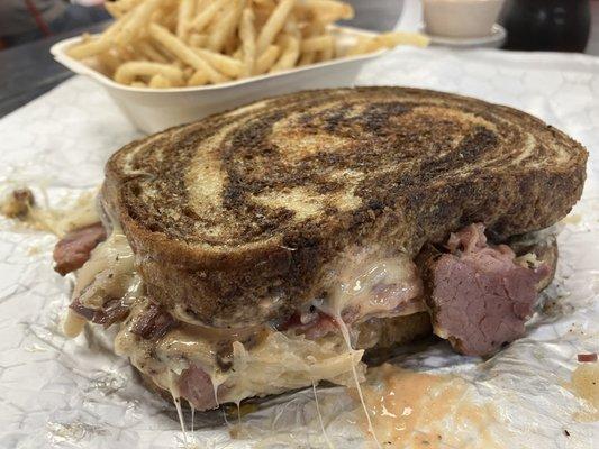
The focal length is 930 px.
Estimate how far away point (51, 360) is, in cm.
29.2
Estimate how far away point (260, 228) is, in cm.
26.7
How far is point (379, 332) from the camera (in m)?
0.289
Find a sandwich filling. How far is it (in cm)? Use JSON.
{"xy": [310, 336], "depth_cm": 26.8}
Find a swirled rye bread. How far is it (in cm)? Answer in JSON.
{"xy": [326, 236], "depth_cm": 26.0}
